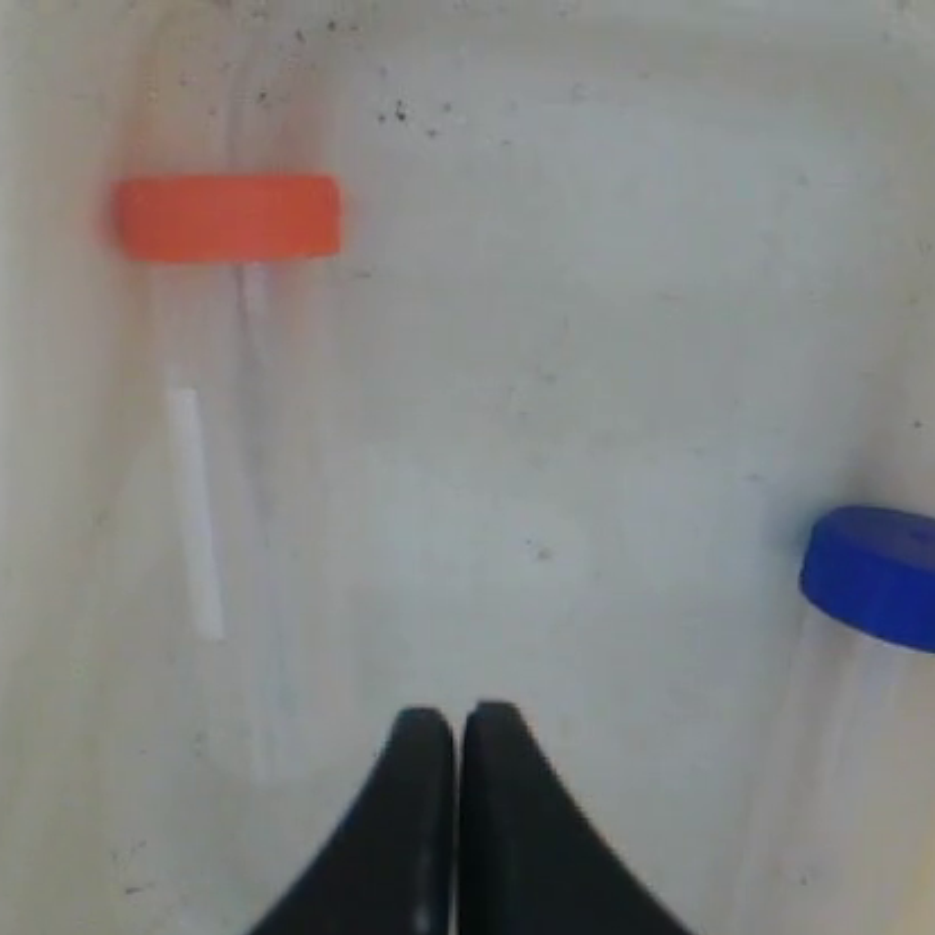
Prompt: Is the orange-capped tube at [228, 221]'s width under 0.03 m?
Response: Yes

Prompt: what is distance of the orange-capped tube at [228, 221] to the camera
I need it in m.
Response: 0.170 m

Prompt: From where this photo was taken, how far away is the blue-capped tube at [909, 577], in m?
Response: 0.179 m

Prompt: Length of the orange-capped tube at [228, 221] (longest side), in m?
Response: 0.037 m

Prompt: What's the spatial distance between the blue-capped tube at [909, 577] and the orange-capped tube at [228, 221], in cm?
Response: 12.1 cm

